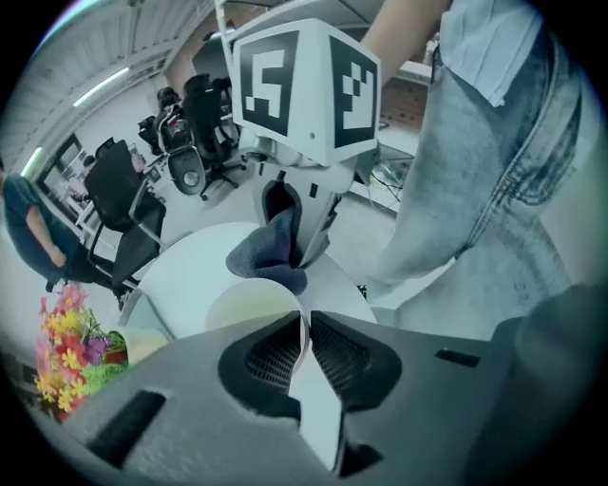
Query: distance camera the point at (217, 271)
Result: 21.7 centimetres.
Query: Depth of the point at (350, 333) from the viewer?
Result: 7.2 centimetres.
Query: Camera-to-point at (289, 164) range?
Result: 9.1 centimetres.
Query: How far is the point at (217, 271) to the point at (289, 164)?
Result: 21.1 centimetres.
Query: What distance separates the point at (250, 214) from the camera?
Result: 125.2 centimetres.
Query: Relative to the camera, is the point at (281, 180) farther off than the point at (371, 262)? Answer yes or no.
Result: No.
Query: Find the distance between the point at (212, 170) and the camera.
Result: 137.6 centimetres.
